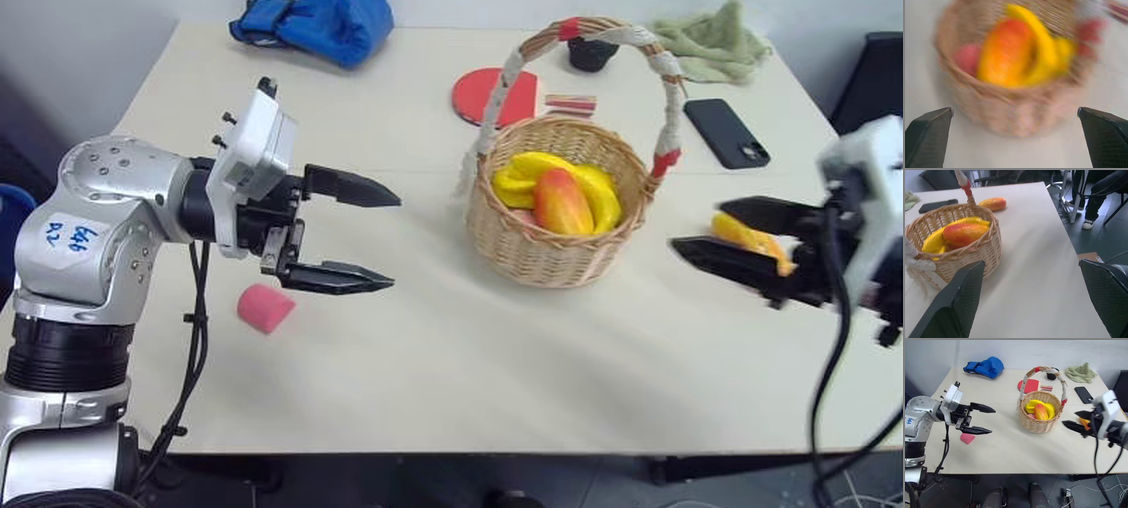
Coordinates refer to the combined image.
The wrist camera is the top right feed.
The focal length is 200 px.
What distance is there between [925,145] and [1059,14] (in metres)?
0.302

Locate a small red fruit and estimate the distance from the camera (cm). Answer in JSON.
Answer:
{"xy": [966, 58], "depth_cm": 25.2}

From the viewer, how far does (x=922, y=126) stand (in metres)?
0.069

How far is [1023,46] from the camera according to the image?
0.828 ft

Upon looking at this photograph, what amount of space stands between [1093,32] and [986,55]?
122mm

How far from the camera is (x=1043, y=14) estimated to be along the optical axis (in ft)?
1.109

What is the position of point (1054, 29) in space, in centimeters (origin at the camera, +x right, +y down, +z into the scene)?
(6.1, -8.8, 33.7)

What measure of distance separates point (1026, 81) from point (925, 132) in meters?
0.188

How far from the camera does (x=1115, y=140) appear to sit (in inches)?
2.81

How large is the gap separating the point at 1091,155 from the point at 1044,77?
6.51 inches

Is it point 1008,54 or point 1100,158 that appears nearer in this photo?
point 1100,158

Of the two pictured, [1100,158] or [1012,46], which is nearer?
[1100,158]

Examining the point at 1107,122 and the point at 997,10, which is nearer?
the point at 1107,122

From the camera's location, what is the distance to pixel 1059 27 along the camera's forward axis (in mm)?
329

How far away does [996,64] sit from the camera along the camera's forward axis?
237mm

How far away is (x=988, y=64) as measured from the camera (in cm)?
23.7

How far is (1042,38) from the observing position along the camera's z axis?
25.8 cm

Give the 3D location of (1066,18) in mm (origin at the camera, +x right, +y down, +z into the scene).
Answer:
(75, -98, 314)
